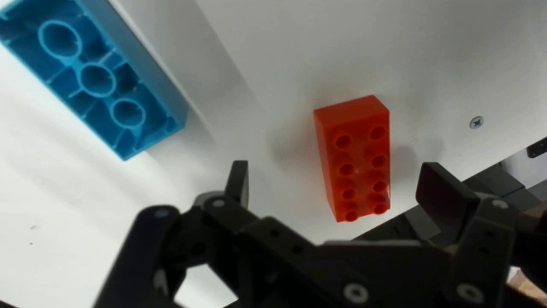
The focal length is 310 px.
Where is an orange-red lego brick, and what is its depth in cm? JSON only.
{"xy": [352, 122], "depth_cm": 14.4}
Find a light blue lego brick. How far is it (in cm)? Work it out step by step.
Position in the image: (69, 37)
Edges: (61, 100), (130, 29)
Size in the image = √((130 − 61)² + (100 − 29)²) = 99 px
Physical size ≈ 4.0 cm
Distance = focal length × physical size / size in the image = 310 × 4.0 / 99 = 12.5 cm
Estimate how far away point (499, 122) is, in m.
0.181
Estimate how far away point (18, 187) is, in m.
0.171
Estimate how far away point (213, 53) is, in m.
0.146
